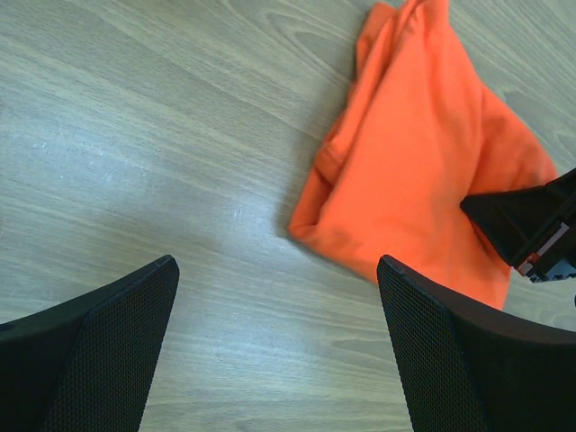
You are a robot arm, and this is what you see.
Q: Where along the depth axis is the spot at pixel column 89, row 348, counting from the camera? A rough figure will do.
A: 0.09 m
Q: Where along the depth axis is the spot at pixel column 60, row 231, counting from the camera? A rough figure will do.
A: 0.20 m
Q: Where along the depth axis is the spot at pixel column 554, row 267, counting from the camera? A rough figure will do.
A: 0.24 m
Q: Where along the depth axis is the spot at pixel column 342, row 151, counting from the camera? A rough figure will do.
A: 0.25 m
